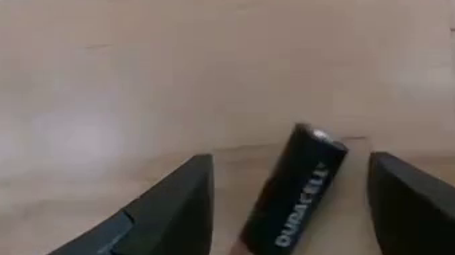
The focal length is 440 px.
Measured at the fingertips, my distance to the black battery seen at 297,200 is 8 mm.
